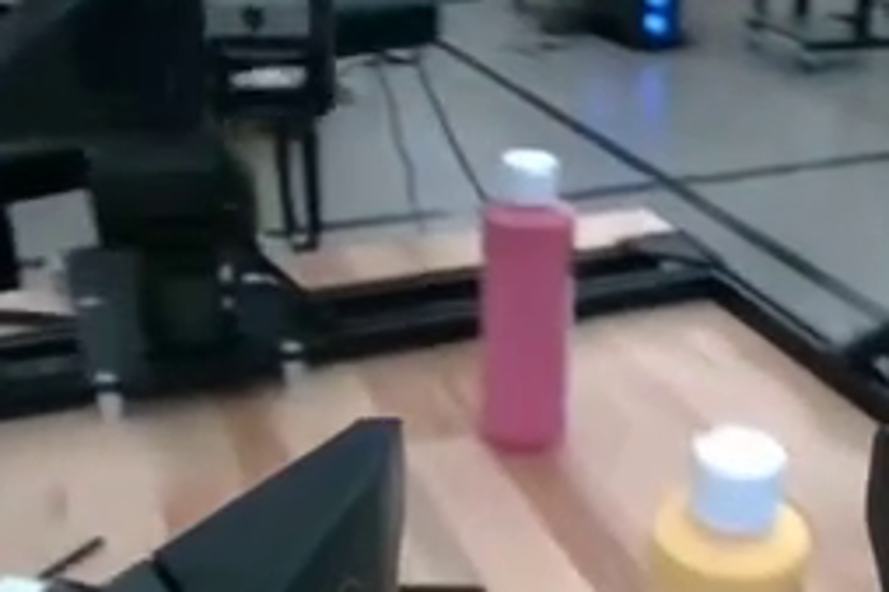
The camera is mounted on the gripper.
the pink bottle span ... 16.6 centimeters
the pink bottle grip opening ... 4.8 centimeters
